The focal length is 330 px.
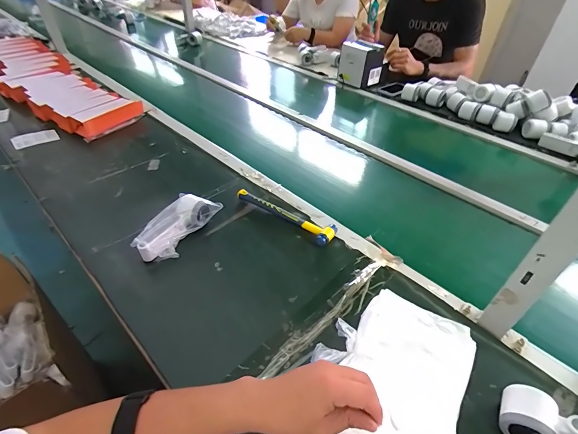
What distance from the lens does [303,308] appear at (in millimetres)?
558

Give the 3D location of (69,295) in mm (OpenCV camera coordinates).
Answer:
(-914, 327, 1363)

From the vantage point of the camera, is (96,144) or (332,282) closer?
(332,282)

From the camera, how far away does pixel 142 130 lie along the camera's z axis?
1.028 meters

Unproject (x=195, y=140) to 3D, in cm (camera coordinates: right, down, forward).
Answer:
(-27.2, -22.4, 95.4)

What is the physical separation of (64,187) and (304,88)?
1.746 metres

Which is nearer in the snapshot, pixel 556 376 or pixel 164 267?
pixel 556 376

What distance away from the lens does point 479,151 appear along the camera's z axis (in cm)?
177.8

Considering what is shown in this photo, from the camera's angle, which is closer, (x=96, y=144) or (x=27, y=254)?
(x=96, y=144)

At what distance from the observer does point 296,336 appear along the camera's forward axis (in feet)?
1.713

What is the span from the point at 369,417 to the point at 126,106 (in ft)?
3.449

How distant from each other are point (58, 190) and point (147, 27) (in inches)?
78.52

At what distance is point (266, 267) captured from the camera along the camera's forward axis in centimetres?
62.0

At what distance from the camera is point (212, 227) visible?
0.708 m

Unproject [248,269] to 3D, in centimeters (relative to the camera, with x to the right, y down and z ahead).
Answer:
(-7.6, 9.9, 61.5)

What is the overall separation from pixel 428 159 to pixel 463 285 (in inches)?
58.89

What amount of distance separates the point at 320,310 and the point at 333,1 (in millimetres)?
1698

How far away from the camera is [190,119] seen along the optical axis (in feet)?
4.352

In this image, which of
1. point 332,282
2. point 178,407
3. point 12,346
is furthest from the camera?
point 12,346

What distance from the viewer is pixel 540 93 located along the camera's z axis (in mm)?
1002

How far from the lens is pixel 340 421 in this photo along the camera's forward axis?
0.319 metres

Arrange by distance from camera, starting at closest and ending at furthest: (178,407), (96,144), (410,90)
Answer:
(178,407), (96,144), (410,90)

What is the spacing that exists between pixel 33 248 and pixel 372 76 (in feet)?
5.334
